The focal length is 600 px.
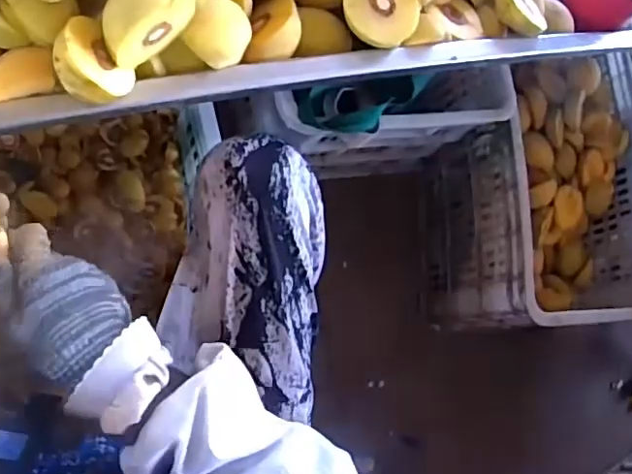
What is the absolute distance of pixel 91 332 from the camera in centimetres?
33.9

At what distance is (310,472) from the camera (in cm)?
35.7

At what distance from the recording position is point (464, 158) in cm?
91.2

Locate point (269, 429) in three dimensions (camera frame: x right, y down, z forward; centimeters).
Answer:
(-2.4, 12.4, 37.3)

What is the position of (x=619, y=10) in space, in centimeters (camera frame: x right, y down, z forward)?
(39.0, -24.0, 61.3)

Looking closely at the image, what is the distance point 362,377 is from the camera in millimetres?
932

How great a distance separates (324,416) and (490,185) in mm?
420

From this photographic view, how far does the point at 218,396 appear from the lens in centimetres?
35.4

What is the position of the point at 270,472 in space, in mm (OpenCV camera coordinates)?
(-19, 143, 347)

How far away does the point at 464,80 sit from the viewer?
858 mm

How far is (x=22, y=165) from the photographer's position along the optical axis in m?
0.624

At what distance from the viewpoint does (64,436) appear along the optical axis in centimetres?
46.8

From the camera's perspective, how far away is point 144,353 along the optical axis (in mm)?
354
